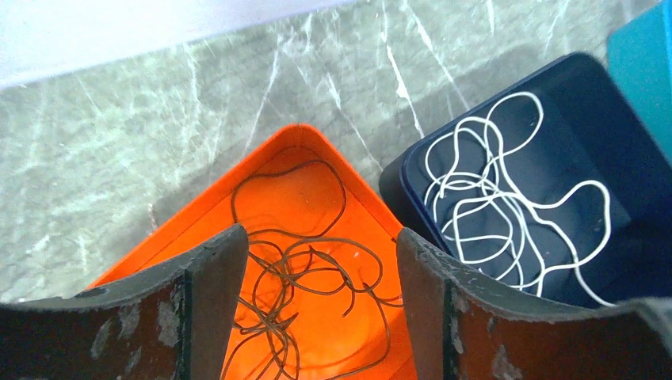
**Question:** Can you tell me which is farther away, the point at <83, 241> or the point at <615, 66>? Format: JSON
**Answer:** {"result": "point at <615, 66>"}

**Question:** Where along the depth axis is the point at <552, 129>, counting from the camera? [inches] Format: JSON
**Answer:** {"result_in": 11.9}

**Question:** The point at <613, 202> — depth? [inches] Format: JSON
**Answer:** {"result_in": 11.7}

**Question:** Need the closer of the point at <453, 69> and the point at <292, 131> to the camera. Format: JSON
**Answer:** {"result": "point at <292, 131>"}

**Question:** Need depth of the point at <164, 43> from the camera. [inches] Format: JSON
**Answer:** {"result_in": 10.6}

